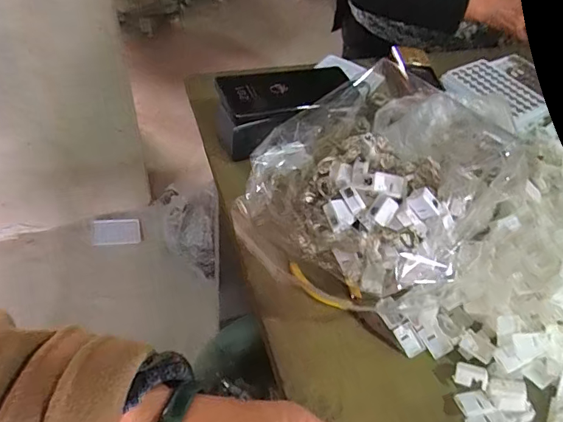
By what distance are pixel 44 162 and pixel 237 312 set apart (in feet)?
1.95

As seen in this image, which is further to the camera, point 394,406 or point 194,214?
point 194,214

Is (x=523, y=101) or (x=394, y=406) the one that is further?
(x=523, y=101)

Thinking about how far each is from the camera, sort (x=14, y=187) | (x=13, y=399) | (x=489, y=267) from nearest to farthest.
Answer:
(x=13, y=399), (x=489, y=267), (x=14, y=187)

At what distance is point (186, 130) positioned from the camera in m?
1.60

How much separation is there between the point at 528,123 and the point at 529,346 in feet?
1.16

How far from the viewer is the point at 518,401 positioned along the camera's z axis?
0.36m

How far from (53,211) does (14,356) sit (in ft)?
3.50

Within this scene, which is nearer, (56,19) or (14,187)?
(56,19)

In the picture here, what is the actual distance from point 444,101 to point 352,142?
0.13 meters

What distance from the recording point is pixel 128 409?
0.25 meters

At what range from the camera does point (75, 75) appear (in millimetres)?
944

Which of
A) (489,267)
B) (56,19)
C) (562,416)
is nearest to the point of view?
(562,416)

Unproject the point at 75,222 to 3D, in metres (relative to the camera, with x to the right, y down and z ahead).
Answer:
(-0.580, 0.032, 1.281)

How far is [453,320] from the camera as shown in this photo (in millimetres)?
421

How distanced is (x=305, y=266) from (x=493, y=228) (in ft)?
0.63

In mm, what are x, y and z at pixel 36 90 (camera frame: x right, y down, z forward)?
(-503, -248, 934)

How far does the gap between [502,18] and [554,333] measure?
59.8 centimetres

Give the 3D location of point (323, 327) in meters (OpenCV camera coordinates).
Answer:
(0.038, 0.106, 0.415)

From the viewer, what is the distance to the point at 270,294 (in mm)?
429

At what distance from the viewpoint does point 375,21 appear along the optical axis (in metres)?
0.94

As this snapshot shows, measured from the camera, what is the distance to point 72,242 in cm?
127.1

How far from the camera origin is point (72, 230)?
128.5 cm
